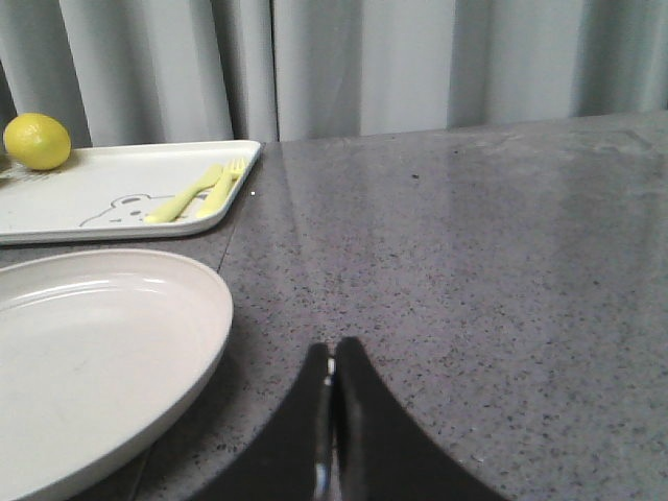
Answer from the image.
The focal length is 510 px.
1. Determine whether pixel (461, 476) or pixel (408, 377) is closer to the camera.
Pixel (461, 476), by the look of it.
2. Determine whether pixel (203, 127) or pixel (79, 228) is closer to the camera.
Pixel (79, 228), by the look of it.
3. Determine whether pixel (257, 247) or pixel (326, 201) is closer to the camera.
Pixel (257, 247), by the look of it.
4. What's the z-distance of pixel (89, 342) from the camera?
I'd say 29.1 centimetres.
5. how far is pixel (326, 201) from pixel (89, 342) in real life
Best guess: 24.6 centimetres.
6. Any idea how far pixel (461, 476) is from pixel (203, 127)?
I get 67.9 centimetres.
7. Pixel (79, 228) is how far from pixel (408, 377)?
roughly 30.1 centimetres
